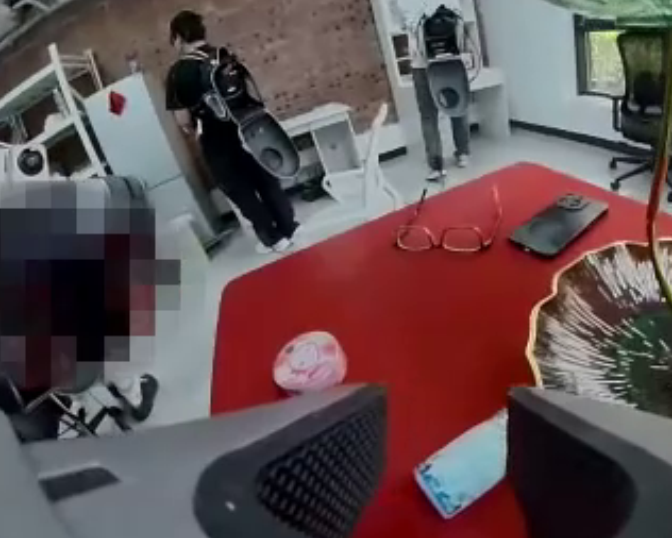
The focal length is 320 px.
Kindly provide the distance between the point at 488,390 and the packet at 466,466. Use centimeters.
8.3 cm

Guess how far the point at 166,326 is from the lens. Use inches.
86.2 in

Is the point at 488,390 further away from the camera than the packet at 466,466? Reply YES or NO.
YES

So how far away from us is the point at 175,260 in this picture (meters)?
2.581 m

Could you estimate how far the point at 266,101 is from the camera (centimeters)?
297.3 cm

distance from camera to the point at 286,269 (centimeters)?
52.5 cm

